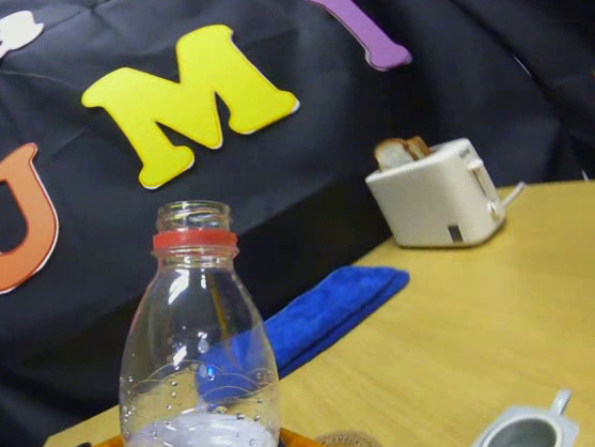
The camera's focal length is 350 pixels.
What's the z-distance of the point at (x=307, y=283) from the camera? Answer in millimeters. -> 599 mm
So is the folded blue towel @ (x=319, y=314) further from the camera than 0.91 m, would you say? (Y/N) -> N
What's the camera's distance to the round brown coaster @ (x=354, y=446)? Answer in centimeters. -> 21.8 cm
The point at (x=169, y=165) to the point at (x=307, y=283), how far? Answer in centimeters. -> 33.2 cm
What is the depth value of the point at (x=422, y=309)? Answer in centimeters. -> 40.7 cm
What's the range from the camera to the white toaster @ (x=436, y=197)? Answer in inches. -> 18.9 in
